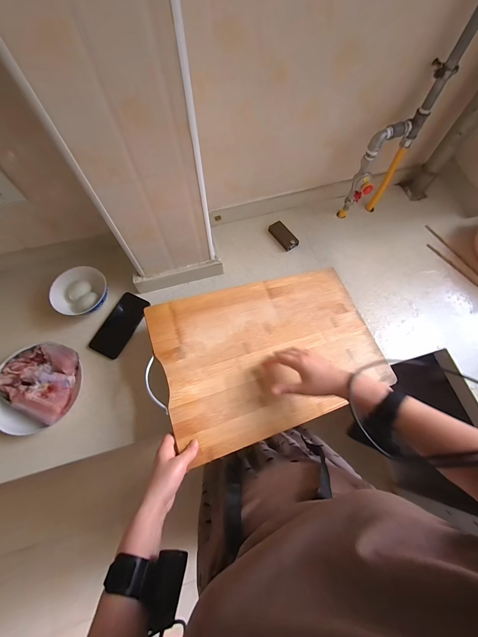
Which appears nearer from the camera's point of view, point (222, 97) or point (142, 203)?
point (142, 203)

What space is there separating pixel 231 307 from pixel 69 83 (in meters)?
0.423

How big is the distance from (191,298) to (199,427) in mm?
268

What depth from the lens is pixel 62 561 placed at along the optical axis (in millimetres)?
1171

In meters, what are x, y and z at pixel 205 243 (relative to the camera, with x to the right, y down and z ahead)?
(-0.078, -0.176, 0.625)

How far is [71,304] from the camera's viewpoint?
0.647 metres

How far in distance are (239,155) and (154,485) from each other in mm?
710

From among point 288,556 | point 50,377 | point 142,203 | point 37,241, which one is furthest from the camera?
point 37,241

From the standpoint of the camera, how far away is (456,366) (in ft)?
2.135

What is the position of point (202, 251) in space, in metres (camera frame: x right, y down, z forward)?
(-0.090, -0.165, 0.656)

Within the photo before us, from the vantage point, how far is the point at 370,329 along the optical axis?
2.243ft

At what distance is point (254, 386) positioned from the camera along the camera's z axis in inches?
21.22

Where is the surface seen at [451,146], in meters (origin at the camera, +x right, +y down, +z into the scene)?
(0.560, -0.452, 0.706)

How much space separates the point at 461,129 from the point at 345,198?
294 mm

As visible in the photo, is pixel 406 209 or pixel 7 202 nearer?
pixel 7 202

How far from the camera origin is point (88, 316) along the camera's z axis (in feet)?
2.309

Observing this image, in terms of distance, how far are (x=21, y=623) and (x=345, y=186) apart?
78.70 inches

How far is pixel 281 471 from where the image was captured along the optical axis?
1.422 ft

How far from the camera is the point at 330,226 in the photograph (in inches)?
31.47

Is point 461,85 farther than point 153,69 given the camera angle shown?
Yes

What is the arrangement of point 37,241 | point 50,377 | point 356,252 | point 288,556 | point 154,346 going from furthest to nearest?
point 356,252
point 37,241
point 50,377
point 154,346
point 288,556

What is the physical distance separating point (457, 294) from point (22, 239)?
1123mm

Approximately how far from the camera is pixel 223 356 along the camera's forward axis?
0.559 m
